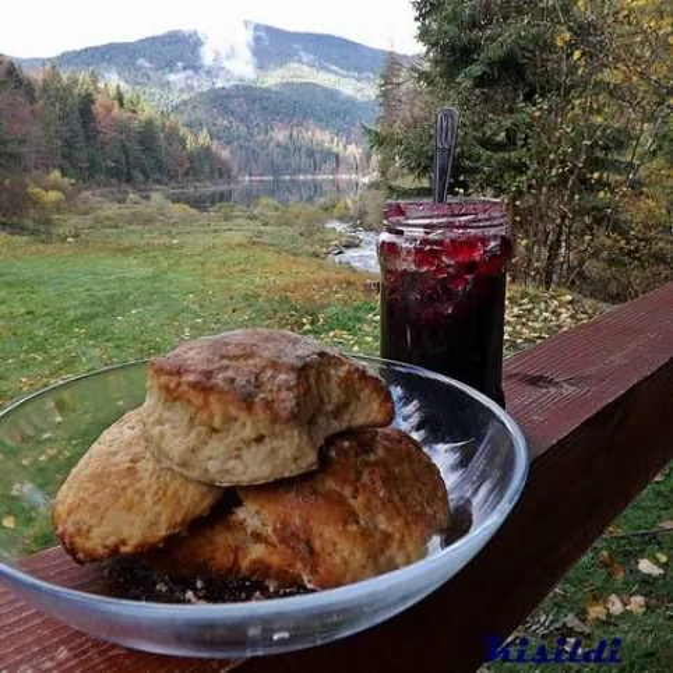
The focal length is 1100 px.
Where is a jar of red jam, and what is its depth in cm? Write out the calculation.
Location: (446, 288)
Edge pixels: (434, 203), (458, 380)
Apparent size = sqrt((458 - 434)^2 + (380 - 203)^2) = 179 px
Real size ≈ 9.9 cm
Depth = focal length * real size / apparent size = 1100 * 9.9 / 179 = 60.8 cm
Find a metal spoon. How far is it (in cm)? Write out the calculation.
Location: (444, 151)
Edge pixels: (439, 203), (448, 108)
Apparent size = sqrt((448 - 439)^2 + (203 - 108)^2) = 95 px
Real size ≈ 5.5 cm
Depth = focal length * real size / apparent size = 1100 * 5.5 / 95 = 63.7 cm
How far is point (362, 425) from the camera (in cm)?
49.1
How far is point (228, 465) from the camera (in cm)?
45.1
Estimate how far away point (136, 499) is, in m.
0.453
